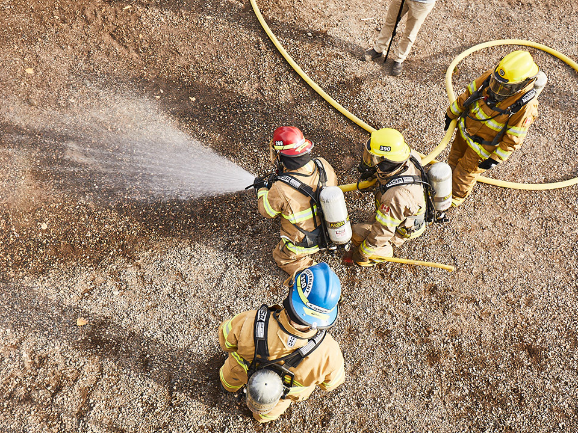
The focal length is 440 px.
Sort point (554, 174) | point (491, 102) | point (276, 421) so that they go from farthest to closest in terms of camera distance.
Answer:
point (554, 174) > point (491, 102) > point (276, 421)

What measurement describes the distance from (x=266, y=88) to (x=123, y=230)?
330cm

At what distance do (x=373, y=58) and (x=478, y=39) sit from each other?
2078mm

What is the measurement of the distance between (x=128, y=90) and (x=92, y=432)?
4.86 m

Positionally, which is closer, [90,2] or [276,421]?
[276,421]

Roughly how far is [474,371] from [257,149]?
157 inches

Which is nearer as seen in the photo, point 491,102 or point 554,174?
point 491,102

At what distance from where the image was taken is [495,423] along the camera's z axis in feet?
15.9

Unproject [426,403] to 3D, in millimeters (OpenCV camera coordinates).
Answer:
(1472, 2013, 4858)

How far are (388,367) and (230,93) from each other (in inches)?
183

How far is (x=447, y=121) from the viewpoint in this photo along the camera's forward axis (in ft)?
20.1

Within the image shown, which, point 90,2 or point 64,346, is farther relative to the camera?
point 90,2

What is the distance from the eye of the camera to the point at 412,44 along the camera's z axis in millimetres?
7640

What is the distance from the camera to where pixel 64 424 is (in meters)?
4.22

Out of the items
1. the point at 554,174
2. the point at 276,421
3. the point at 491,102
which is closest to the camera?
the point at 276,421

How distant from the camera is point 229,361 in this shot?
4.08 meters

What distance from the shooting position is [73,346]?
4.64 metres

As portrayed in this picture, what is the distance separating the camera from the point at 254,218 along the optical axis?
5.87 m

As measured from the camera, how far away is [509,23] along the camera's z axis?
28.4 feet

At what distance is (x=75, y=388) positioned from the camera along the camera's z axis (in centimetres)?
442

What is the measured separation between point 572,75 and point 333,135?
4580 mm

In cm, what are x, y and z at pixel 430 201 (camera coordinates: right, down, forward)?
(150, -16, 482)

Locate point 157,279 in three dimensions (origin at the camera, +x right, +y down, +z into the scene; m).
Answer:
(-1.58, 0.76, 5.20)
